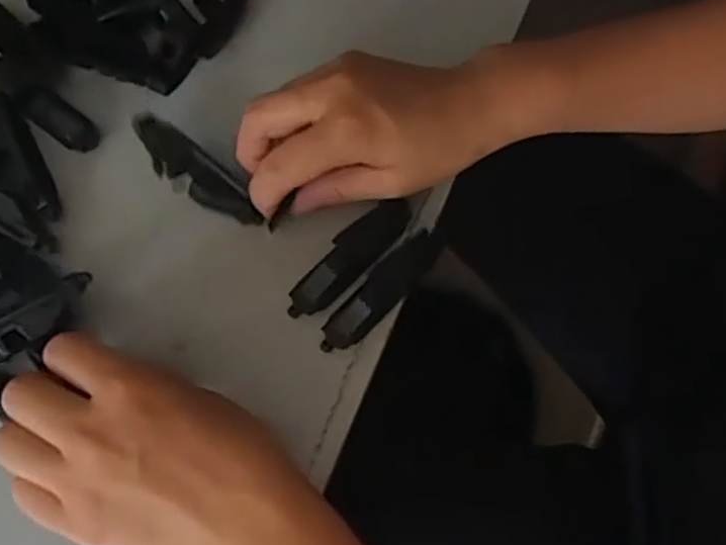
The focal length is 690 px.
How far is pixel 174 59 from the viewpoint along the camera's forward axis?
0.399 m

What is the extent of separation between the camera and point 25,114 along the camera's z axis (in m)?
0.382

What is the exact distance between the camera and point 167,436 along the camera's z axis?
0.268 m

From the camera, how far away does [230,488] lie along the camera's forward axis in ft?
0.875

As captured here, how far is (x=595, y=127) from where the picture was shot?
37.2 centimetres

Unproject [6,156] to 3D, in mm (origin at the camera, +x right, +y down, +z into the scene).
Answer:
(-189, -62, 374)

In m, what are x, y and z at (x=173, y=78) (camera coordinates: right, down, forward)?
(-0.108, -0.110, 0.399)

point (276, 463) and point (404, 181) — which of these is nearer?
point (276, 463)

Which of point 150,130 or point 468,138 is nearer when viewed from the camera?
point 468,138

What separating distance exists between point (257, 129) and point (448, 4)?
15.8 cm

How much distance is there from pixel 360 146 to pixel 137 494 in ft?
0.575

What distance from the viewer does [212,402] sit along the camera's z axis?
0.299 m

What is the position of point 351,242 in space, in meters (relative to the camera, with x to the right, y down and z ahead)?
(-0.006, -0.016, 0.357)

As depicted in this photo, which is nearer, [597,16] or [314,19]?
[314,19]

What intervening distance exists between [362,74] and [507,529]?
30.8 centimetres

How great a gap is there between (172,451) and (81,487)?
0.036m

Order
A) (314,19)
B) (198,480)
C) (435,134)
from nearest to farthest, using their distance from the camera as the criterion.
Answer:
(198,480) < (435,134) < (314,19)

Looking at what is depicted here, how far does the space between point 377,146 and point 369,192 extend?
0.032m

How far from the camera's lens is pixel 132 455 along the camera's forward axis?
10.35 inches

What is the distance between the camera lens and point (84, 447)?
262 millimetres

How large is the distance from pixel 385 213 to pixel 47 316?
17.1 centimetres

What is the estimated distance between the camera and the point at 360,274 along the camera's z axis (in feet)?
1.172

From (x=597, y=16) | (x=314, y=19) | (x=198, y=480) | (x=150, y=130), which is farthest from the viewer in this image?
(x=597, y=16)
